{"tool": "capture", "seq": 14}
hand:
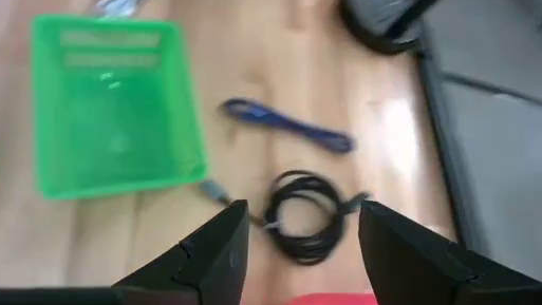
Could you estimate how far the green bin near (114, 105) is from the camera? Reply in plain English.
From the look of it, the green bin near (114, 105) is 32.1 cm from the camera.
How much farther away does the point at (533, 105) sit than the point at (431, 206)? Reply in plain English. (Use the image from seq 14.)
The distance from the camera to the point at (533, 105) exceeds that to the point at (431, 206) by 174.9 cm.
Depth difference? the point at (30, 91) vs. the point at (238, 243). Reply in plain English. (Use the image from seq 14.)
How much farther the point at (30, 91) is than the point at (238, 243) from the camera: 21.6 cm.
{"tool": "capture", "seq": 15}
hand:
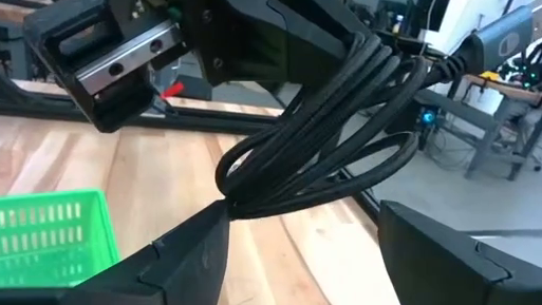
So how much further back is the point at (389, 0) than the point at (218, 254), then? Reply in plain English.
The difference in camera distance, the point at (389, 0) minus the point at (218, 254), is 434.0 cm.
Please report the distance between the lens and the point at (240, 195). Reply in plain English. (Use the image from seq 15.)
The camera sees the point at (240, 195) at a depth of 10.9 cm.
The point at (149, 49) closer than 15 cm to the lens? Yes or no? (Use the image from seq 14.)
no
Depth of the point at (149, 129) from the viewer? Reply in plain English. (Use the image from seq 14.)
Relative to the camera, the point at (149, 129) sits at a depth of 32.4 cm.
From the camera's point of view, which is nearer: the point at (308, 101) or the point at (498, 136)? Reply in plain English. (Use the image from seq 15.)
In the comparison between the point at (308, 101) and the point at (498, 136), the closer to the camera is the point at (308, 101).
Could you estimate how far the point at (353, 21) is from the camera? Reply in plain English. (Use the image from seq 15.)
The estimated depth of the point at (353, 21) from the camera is 13.9 cm.
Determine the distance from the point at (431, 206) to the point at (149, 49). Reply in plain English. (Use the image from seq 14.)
Between the point at (431, 206) and the point at (149, 49), the distance is 36.1 cm.
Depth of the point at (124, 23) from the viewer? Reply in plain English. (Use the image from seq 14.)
Seen from the camera, the point at (124, 23) lies at a depth of 29.3 cm.
